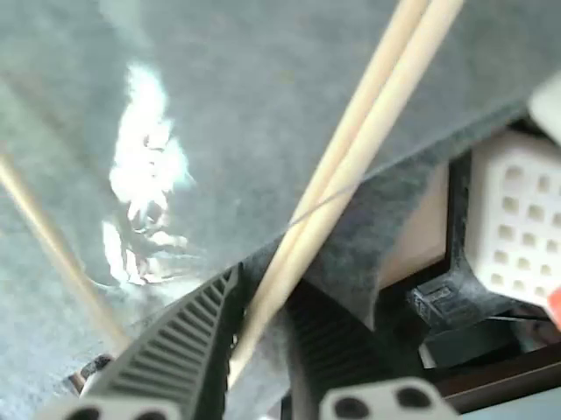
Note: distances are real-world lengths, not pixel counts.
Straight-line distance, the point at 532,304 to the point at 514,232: 4.3 cm.
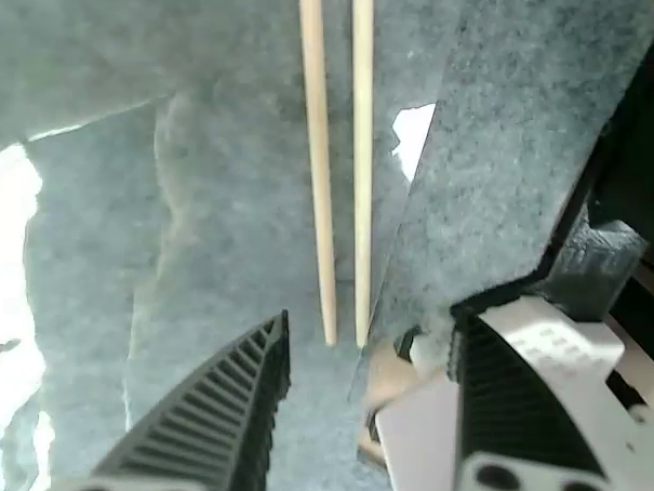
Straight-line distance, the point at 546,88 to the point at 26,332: 20.1 cm.
